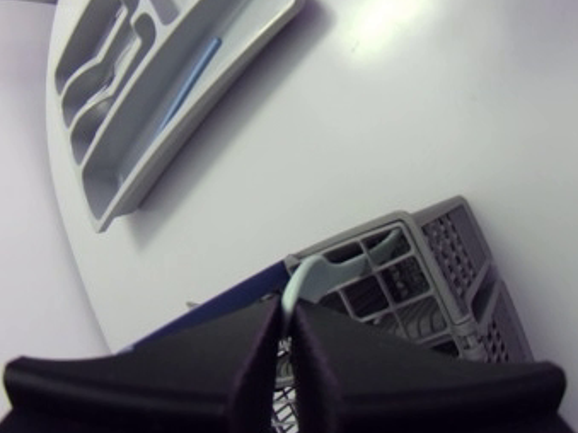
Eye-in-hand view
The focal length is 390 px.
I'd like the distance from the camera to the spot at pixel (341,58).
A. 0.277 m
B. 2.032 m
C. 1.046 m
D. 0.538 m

A.

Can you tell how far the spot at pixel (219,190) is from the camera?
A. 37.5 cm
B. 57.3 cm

A.

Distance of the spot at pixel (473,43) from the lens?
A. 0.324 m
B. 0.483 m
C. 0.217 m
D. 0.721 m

C.

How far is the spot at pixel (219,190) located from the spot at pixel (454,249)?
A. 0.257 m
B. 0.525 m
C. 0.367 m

A.

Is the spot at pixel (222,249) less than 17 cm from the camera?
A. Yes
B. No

B.

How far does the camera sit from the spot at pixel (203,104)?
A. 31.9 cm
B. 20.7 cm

A.

